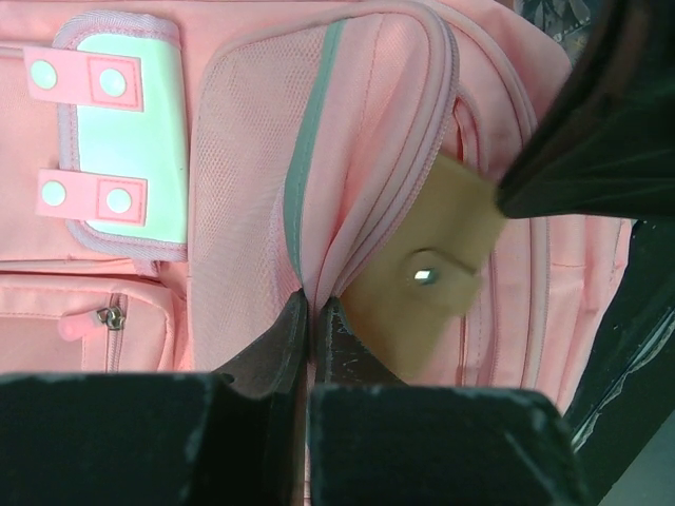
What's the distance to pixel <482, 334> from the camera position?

211 mm

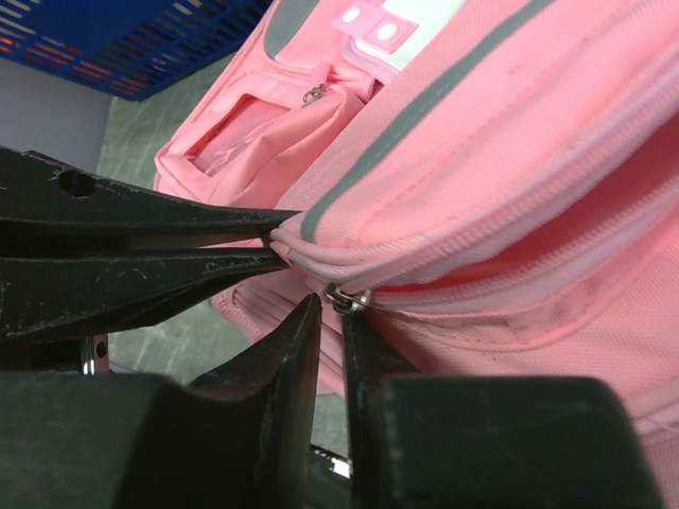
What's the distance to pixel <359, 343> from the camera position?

98 mm

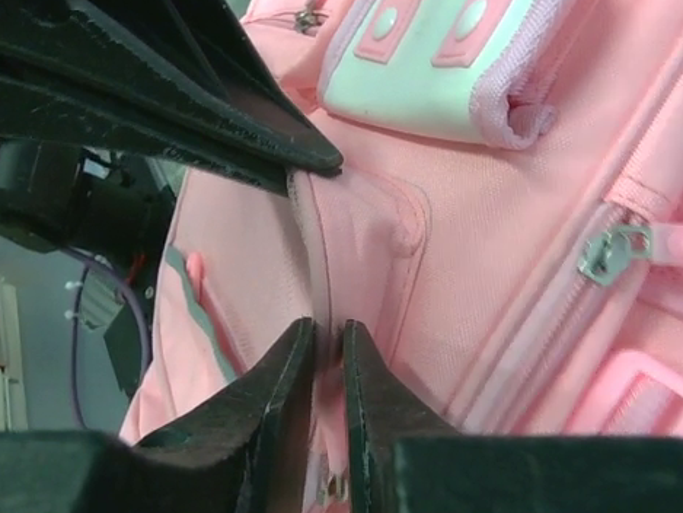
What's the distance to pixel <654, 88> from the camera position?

136 mm

